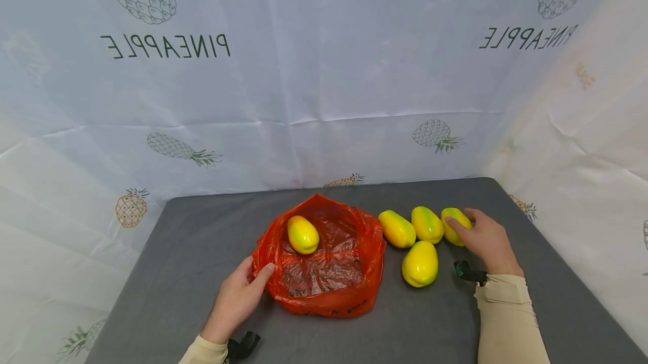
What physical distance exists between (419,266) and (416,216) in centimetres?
14.1

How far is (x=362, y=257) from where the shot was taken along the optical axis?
0.531 m

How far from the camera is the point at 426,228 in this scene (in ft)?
1.772

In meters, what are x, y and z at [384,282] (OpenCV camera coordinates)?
(0.129, 0.243, 0.506)

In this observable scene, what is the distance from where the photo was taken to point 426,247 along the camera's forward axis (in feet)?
1.682

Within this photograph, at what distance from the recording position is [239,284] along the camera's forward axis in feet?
1.331

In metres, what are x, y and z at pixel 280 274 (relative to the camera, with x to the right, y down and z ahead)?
(-0.099, 0.232, 0.522)

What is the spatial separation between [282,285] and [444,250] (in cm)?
38.8

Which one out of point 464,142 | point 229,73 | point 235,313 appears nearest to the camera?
point 235,313

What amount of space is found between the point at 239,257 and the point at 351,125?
0.441 metres

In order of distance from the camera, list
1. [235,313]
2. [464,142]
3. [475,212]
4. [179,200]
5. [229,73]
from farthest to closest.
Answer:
[179,200]
[464,142]
[475,212]
[229,73]
[235,313]

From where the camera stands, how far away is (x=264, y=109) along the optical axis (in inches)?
18.50

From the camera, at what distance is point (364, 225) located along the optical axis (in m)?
0.542

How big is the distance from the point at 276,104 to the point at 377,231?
361 millimetres

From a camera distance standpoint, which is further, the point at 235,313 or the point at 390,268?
the point at 390,268

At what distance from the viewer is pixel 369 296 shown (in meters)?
0.456

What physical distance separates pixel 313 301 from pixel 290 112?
1.324ft

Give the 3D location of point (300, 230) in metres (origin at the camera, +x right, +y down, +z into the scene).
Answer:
(-0.057, 0.127, 0.541)

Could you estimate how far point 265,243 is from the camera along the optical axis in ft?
1.617

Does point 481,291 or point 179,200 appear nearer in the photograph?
point 481,291

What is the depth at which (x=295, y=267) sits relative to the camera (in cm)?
54.2

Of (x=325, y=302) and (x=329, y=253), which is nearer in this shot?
(x=325, y=302)

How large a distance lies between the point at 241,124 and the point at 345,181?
0.343 metres
